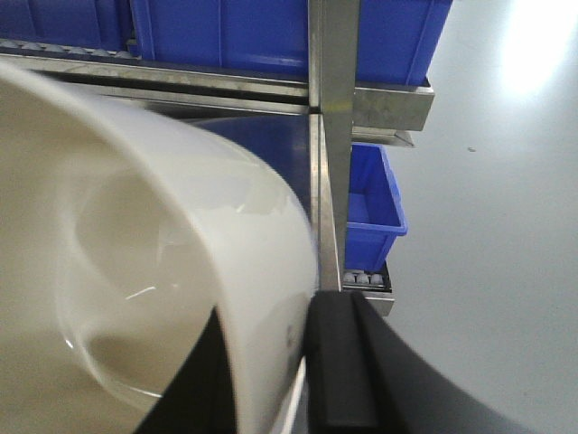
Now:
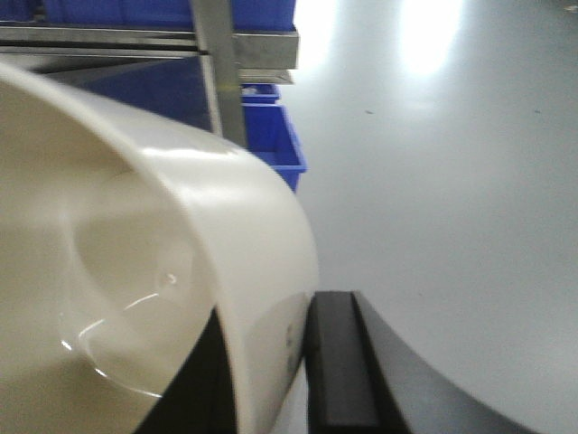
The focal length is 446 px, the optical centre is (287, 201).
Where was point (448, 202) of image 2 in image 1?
[566, 279]
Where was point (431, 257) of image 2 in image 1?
[541, 347]
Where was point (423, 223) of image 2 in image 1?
[533, 301]
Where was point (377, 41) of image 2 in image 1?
[490, 67]
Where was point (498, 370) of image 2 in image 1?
out of view
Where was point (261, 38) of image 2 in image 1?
[385, 94]
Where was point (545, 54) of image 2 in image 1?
out of view
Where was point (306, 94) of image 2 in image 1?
hidden
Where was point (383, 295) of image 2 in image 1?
[477, 388]
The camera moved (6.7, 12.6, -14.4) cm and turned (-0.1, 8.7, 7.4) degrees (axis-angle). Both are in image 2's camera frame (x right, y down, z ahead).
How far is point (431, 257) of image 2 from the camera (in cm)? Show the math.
In image 1: (541, 347)
Lens distortion: small
Without the rotation = (541, 347) rotated by (0.1, -8.7, -7.4) degrees = (473, 308)
Shift in y = 308 − 257 = 51 px
Pixels from centre = 308 − 201 = 107 px
Depth = (focal length × move down − pixels from centre × move ahead) / shift = (446 × 12.6 − 107 × (-14.4)) / 51 = (5619.6 − (-1540.8)) / 51 = 7160.4 / 51 = 140.4 cm
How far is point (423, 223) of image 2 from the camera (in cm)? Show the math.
In image 1: (533, 301)
Lens distortion: small
Without the rotation = (533, 301) rotated by (0.1, -8.7, -7.4) degrees = (461, 267)
Shift in y = 267 − 223 = 44 px
Pixels from centre = 267 − 201 = 66 px
Depth = (focal length × move down − pixels from centre × move ahead) / shift = (446 × 12.6 − 66 × (-14.4)) / 44 = (5619.6 − (-950.4)) / 44 = 6570 / 44 = 149.3 cm
